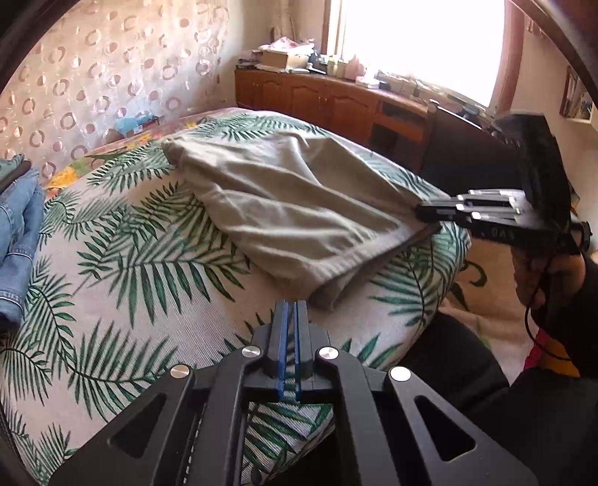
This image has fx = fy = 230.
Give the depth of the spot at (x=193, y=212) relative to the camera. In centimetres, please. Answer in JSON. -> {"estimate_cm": 21.9}
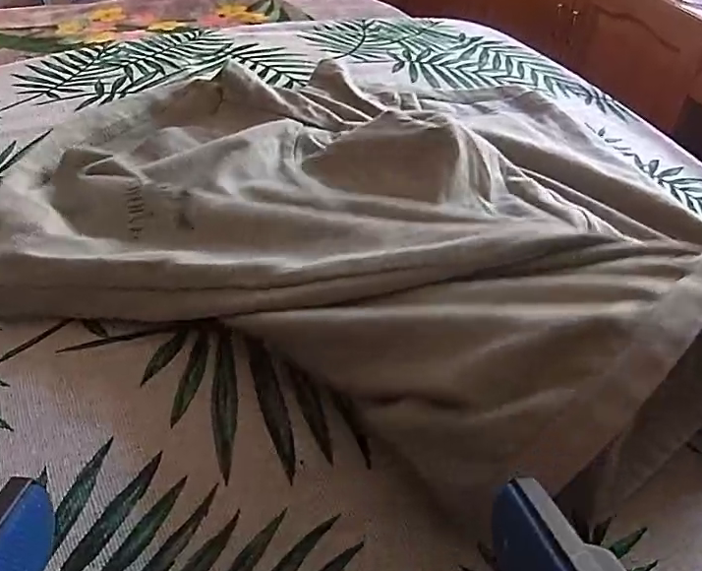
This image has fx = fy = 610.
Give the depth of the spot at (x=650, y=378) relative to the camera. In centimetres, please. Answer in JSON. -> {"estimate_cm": 14.0}
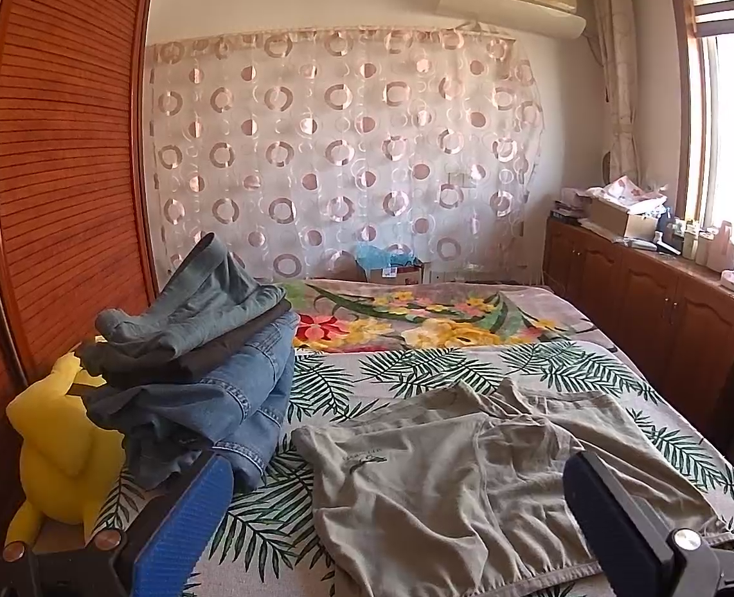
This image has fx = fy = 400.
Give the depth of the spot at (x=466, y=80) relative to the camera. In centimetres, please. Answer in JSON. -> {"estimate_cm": 201.5}
